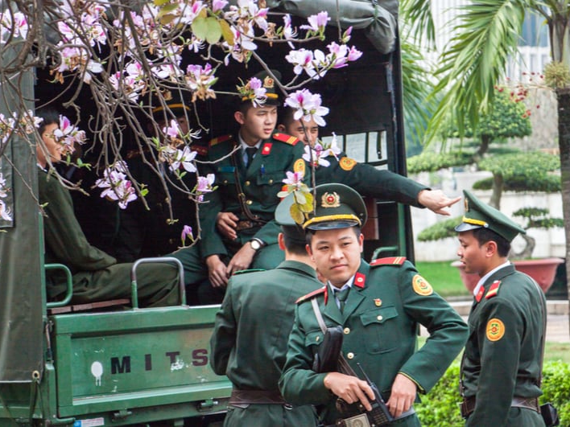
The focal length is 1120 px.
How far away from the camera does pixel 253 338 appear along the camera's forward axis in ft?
17.2

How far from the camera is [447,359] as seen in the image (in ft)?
14.2

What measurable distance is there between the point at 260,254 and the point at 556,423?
206 centimetres

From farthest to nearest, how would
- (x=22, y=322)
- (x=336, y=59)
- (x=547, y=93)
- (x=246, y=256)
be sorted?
(x=547, y=93), (x=246, y=256), (x=22, y=322), (x=336, y=59)

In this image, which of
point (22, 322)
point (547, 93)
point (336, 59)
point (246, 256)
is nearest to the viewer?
point (336, 59)

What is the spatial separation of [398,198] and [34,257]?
2453 millimetres

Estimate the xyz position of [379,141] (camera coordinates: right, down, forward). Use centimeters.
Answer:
(63, -48, 741)

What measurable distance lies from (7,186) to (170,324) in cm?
114

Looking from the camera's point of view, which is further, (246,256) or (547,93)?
(547,93)

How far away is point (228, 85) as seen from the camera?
804 centimetres

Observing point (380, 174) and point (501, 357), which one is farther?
point (380, 174)

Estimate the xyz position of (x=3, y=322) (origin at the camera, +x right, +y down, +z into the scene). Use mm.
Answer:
(-1454, 566, 5756)

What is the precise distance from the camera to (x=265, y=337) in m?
5.21

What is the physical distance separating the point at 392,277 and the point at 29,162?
211 centimetres

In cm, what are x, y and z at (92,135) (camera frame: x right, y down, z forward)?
(-140, -57, 810)

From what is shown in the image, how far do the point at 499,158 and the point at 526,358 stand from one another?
15909 millimetres

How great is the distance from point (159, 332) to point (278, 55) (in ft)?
8.69

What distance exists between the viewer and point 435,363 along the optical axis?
4262 millimetres

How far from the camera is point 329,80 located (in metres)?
7.69

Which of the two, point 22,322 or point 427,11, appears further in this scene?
point 427,11

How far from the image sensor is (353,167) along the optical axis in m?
7.21

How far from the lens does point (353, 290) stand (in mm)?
4482

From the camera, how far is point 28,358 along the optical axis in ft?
18.4
